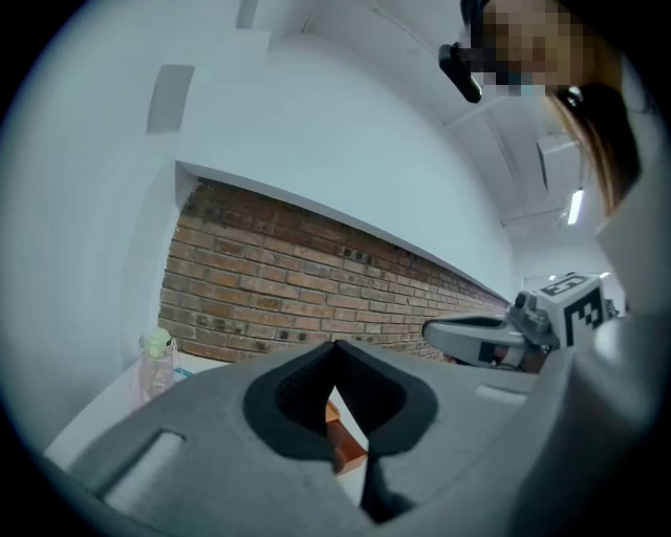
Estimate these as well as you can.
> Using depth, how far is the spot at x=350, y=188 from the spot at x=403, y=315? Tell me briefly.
Estimated: 78.3 centimetres.
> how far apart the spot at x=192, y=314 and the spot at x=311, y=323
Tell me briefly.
Roughly 48.0 centimetres.
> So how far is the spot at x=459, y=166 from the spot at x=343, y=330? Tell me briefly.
Roughly 206.5 centimetres in a straight line.
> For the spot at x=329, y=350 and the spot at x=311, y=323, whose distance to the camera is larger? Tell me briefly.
The spot at x=311, y=323, by depth.
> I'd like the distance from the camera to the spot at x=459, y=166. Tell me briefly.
Roughly 132.3 centimetres from the viewpoint.
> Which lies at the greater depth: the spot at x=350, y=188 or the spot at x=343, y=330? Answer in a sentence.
My answer is the spot at x=343, y=330.
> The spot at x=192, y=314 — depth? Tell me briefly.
Roughly 45.5 centimetres.
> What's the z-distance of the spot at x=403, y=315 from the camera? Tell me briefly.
Approximately 91.6 centimetres.
